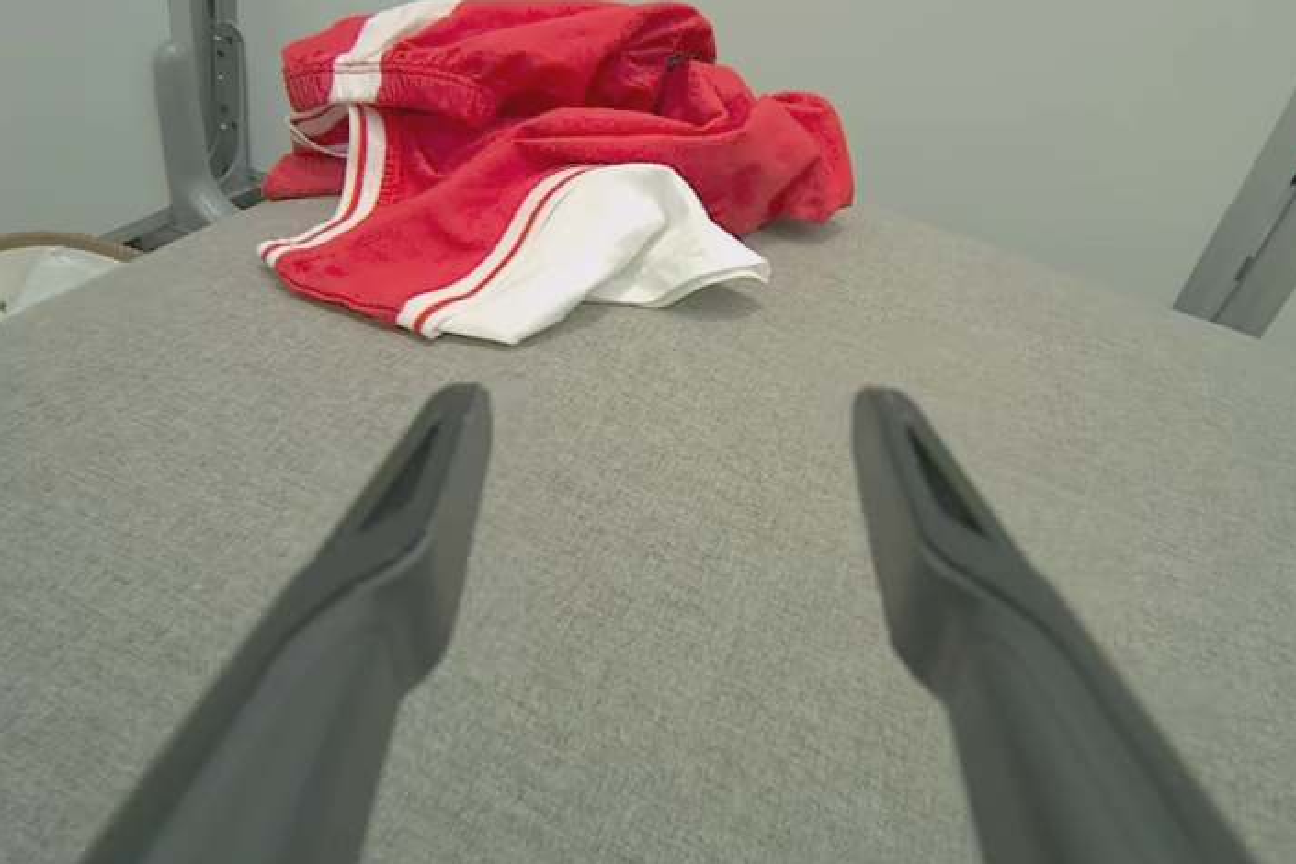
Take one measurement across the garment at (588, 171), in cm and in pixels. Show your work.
Actual size ≈ 27.8 cm
Opposite edges: (278, 166), (853, 177)
Size in pixels = √((853 − 278)² + (177 − 166)²) = 575 px
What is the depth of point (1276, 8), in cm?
63.6
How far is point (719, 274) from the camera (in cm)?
34.6
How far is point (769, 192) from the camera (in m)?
0.410
